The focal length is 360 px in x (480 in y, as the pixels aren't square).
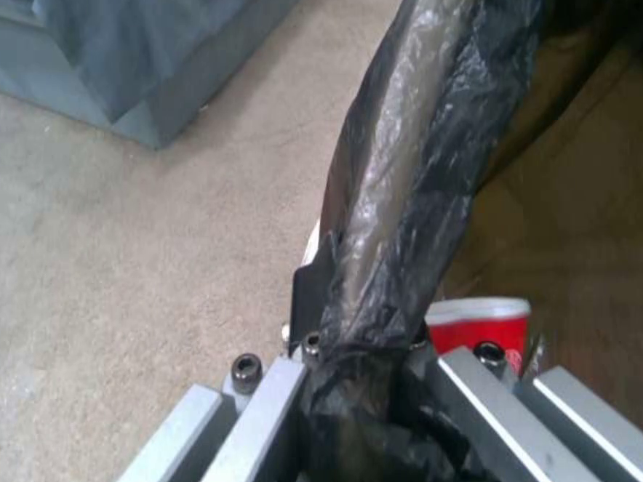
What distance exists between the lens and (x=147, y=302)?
0.47m

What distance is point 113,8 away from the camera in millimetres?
464

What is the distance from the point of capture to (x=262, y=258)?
0.52 metres

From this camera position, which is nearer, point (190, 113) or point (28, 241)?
point (28, 241)

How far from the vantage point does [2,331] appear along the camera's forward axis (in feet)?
1.48

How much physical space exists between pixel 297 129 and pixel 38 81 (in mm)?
523

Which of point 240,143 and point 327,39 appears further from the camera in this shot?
point 327,39

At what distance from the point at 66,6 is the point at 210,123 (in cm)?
28.9

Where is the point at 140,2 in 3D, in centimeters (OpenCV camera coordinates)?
(-25.1, -24.8, 48.3)

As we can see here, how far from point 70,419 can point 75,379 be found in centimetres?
3.9

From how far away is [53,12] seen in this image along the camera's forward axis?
43.6 cm

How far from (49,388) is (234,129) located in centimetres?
44.0

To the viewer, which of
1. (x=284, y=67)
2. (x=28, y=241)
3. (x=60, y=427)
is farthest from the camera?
(x=284, y=67)

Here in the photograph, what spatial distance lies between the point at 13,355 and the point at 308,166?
459mm

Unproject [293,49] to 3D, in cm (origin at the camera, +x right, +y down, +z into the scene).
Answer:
(-6.8, -34.9, 85.8)

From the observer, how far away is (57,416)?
0.39 metres

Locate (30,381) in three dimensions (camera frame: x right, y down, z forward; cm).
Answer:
(-35.0, 12.7, 41.3)

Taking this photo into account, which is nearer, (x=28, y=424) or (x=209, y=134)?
(x=28, y=424)

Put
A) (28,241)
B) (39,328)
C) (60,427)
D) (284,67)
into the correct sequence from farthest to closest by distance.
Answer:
(284,67) → (28,241) → (39,328) → (60,427)

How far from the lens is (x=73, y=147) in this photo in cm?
67.1

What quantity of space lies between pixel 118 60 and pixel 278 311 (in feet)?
1.14

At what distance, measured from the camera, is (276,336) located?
1.468 feet

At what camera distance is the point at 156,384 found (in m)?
0.41
